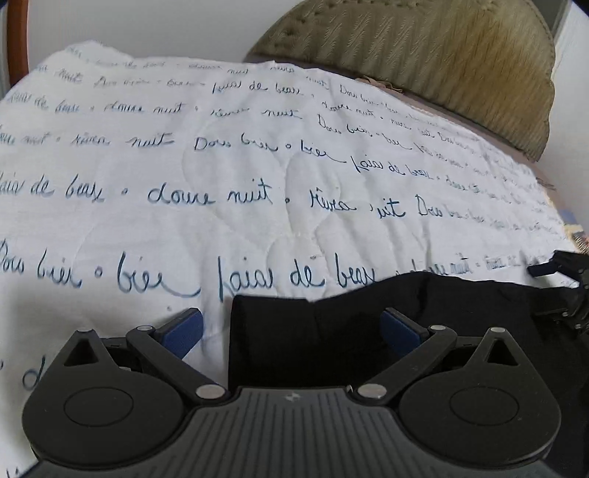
The segment joining the surface at (67, 243) and the surface at (300, 349) has a length of 15.3 centimeters.
The camera sees the surface at (204, 29) at a depth of 56.3 centimeters.
The distance between the camera and the surface at (356, 104) comes out to 37.7 centimeters.
Between the surface at (189, 53) and the surface at (67, 243), the one that comes first in depth is the surface at (67, 243).
From the lens, the surface at (264, 361) is about 12.9 centimeters away.
The surface at (300, 349) is at a depth of 13.6 centimeters.
The actual distance between the surface at (189, 53) and the surface at (342, 139) is close to 63.6 centimeters.
Taking depth into account, the surface at (356, 104) and the surface at (264, 361) are 38.5 centimeters apart.
